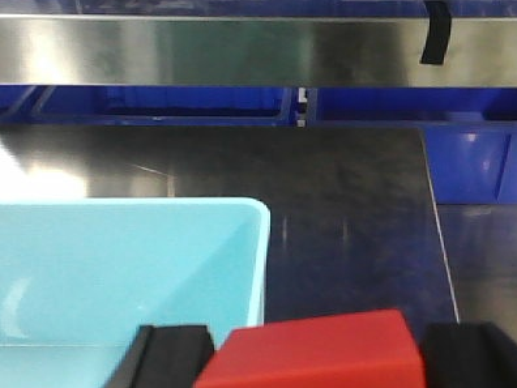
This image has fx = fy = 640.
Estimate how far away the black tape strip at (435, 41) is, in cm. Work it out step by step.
Real size ≈ 5.1 cm
Endpoints: (434, 65), (439, 1)
Size in the image = √((439 - 434)² + (65 - 1)²) = 64 px
Distance from the camera = focal length · real size / size in the image = 640 · 5.1 / 64 = 51.0 cm
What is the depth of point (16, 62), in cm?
52.8
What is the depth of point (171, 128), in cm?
57.7
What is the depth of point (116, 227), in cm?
32.9
